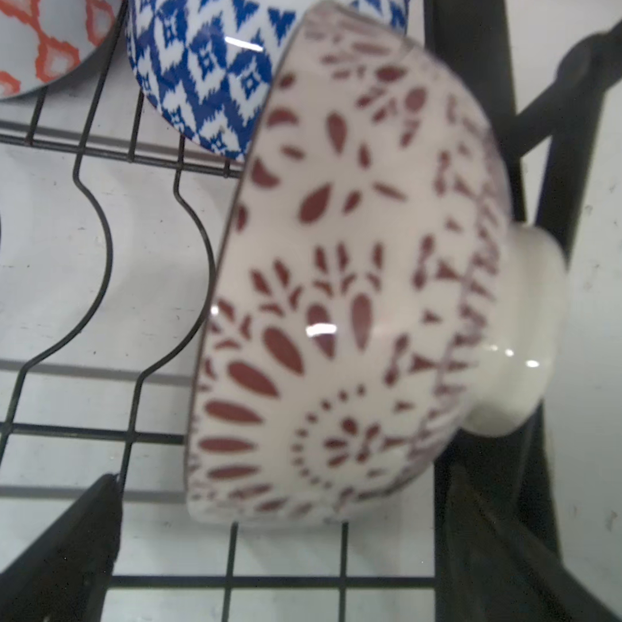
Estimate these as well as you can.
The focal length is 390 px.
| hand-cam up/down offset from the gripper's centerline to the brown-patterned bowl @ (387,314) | 2.4 inches up. |
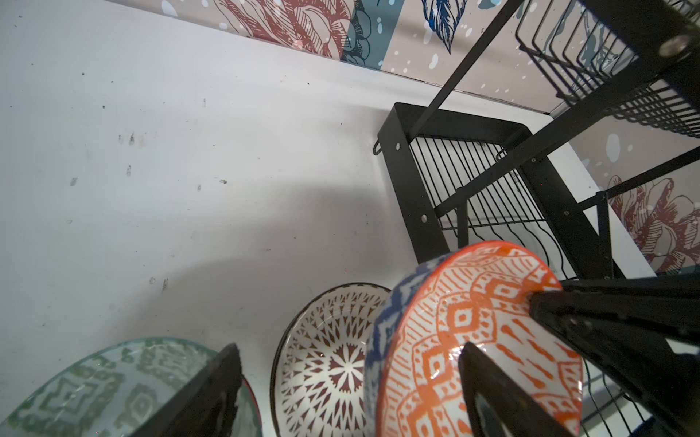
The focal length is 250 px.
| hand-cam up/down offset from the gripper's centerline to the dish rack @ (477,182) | 0.6 inches up. |
